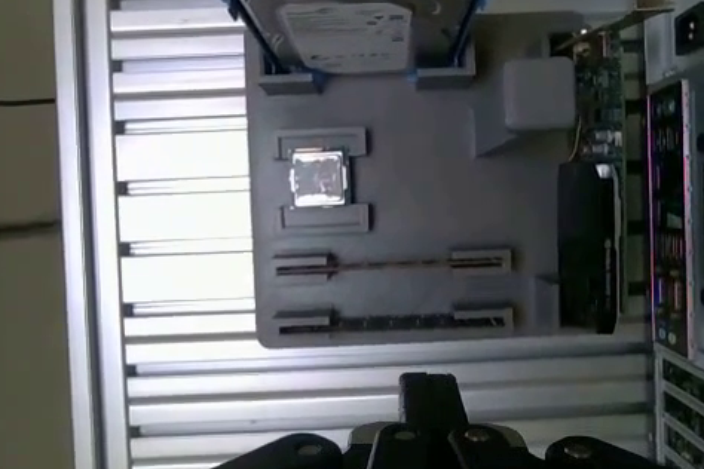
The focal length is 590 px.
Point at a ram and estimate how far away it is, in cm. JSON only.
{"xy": [395, 319], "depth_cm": 37.2}
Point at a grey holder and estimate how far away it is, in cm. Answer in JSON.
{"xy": [401, 146], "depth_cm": 37.0}
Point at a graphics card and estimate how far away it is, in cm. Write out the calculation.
Position in the image: (587, 242)
Edges: (588, 161), (588, 330)
Size in pixels = 330 − 161 = 169 px
Physical size ≈ 9.1 cm
Depth = focal length × physical size / size in pixels = 590 × 9.1 / 169 = 31.8 cm
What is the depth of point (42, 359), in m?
1.205
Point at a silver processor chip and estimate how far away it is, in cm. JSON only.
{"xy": [317, 178], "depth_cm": 35.9}
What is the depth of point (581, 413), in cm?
38.1
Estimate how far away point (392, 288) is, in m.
0.372
